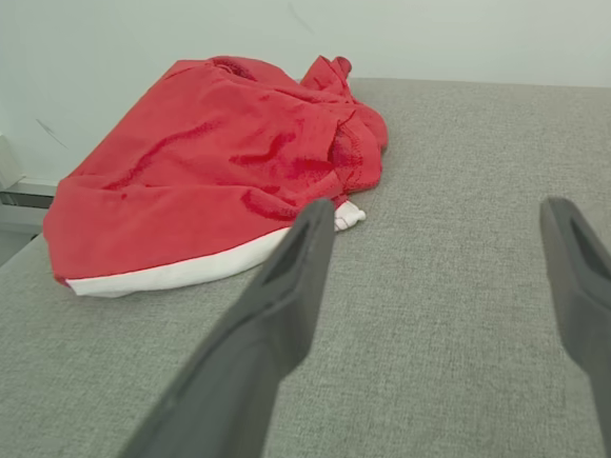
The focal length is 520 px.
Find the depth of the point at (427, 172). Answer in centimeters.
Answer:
Roughly 31.7 cm from the viewpoint.
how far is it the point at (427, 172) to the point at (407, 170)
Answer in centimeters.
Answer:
It comes to 1.4 cm.
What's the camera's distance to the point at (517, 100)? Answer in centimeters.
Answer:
Maybe 39.2 cm.
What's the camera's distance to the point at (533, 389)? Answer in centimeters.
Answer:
19.3 cm, roughly.
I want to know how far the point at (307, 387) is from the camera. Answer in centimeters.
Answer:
It's 22.2 cm away.
